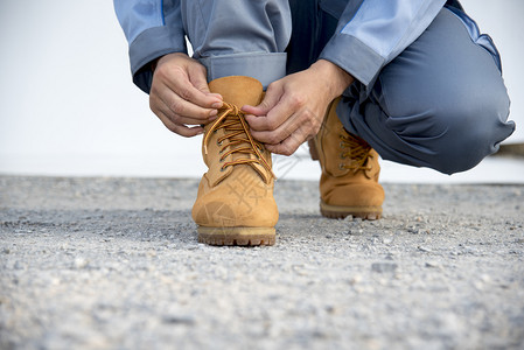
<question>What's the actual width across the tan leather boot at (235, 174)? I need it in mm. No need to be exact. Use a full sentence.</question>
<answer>The width of the tan leather boot at (235, 174) is 92 mm.</answer>
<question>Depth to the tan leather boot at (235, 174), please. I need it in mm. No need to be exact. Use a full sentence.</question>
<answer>Measured from the camera, the tan leather boot at (235, 174) is 1085 mm away.</answer>
